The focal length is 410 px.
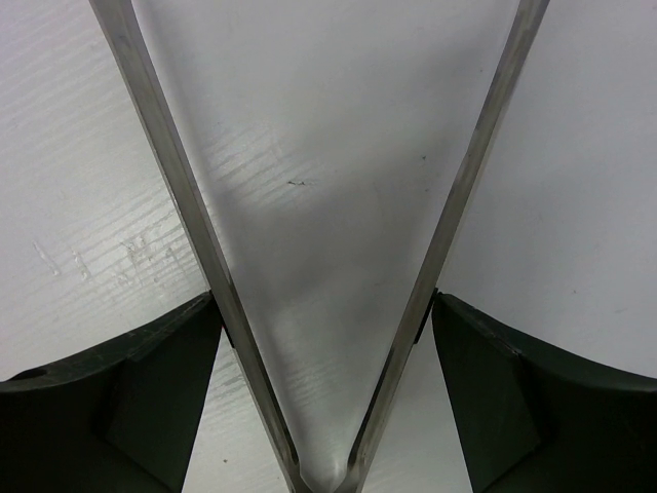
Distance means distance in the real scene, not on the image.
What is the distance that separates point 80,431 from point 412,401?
0.428 ft

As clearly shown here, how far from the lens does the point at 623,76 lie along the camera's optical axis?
146 mm

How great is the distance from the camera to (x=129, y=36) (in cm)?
13.8

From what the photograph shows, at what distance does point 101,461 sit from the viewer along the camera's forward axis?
0.243ft

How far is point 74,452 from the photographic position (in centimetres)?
6.7

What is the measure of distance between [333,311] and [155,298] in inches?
2.71

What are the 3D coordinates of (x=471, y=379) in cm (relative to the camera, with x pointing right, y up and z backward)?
(3.9, -3.6, -10.6)

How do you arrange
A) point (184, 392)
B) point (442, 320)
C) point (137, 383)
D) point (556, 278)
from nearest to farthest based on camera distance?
point (137, 383), point (184, 392), point (442, 320), point (556, 278)

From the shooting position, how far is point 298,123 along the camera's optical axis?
145 millimetres

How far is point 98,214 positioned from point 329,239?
8.6 cm

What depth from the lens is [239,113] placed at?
0.472 ft

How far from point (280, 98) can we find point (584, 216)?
0.406ft

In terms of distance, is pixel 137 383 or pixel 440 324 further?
pixel 440 324

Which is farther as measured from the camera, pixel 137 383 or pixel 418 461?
pixel 418 461

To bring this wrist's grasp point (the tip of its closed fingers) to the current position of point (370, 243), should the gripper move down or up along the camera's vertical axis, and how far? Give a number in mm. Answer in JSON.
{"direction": "up", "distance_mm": 21}

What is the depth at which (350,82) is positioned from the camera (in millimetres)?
143

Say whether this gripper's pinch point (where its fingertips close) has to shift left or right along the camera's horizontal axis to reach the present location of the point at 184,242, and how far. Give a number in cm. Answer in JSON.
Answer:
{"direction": "left", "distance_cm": 5.3}

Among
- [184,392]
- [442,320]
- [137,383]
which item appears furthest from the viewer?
[442,320]

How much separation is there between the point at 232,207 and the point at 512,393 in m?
0.109

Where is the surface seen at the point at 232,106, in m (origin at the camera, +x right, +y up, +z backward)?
(-0.033, 0.049, -0.143)

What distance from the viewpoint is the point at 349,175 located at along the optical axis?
5.87 inches

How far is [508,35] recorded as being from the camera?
5.58 inches

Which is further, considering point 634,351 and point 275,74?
point 634,351

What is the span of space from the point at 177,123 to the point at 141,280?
6.1 centimetres

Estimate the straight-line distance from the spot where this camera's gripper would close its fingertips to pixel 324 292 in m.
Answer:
0.009

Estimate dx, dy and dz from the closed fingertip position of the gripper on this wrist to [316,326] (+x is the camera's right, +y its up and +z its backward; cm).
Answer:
(-0.3, -1.1, -1.1)

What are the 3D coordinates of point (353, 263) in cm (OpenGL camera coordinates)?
(1.1, -0.7, -15.5)
